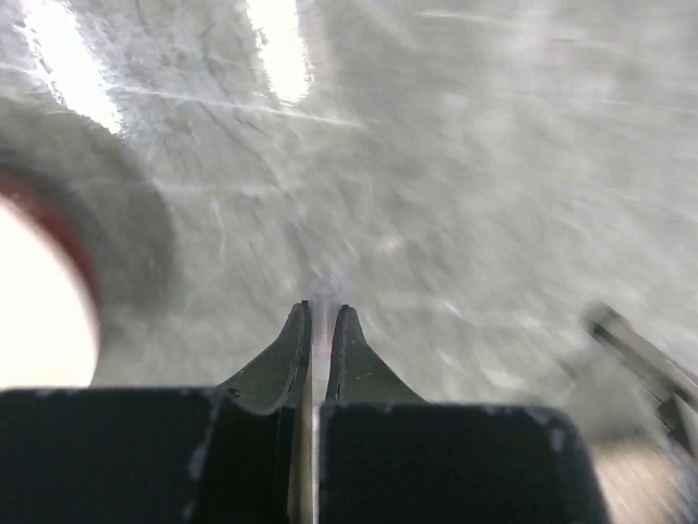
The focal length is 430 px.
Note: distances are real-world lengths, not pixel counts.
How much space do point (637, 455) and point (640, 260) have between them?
14.0cm

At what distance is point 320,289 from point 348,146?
74 mm

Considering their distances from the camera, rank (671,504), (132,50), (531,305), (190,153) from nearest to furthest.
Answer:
(132,50), (190,153), (531,305), (671,504)

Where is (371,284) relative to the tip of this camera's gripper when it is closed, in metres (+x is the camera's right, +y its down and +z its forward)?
(0.019, -0.007, 0.081)

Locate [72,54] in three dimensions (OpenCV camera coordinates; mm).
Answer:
(-102, -78, 156)

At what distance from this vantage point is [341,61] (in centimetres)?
18.0

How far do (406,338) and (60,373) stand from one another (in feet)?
0.561

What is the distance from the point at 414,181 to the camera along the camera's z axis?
0.211 metres

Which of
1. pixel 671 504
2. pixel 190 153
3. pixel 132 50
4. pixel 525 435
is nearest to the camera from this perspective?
pixel 525 435

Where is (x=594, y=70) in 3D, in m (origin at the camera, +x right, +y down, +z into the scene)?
(0.123, -0.096, 0.209)

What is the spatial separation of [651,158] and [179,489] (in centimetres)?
29.1

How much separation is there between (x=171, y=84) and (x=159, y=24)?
0.069ft

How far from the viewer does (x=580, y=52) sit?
20.4 centimetres

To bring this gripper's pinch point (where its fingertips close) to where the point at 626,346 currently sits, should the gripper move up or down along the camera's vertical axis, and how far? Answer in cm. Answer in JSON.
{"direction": "down", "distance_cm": 3.4}

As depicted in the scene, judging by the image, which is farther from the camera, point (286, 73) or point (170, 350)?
point (170, 350)

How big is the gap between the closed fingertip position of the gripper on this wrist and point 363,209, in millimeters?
77

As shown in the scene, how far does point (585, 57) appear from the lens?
205 millimetres

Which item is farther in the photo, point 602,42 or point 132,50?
point 602,42

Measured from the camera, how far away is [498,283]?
251 millimetres

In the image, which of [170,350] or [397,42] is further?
[170,350]

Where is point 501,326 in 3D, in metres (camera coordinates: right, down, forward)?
(0.096, 0.039, 0.267)

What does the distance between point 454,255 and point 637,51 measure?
0.443 ft

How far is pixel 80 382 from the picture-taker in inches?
5.73

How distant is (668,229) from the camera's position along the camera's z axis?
26.8cm

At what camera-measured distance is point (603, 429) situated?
26.9 cm

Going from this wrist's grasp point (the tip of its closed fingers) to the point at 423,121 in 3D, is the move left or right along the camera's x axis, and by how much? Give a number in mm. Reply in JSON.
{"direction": "right", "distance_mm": 41}

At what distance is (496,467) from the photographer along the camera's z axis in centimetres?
3.0
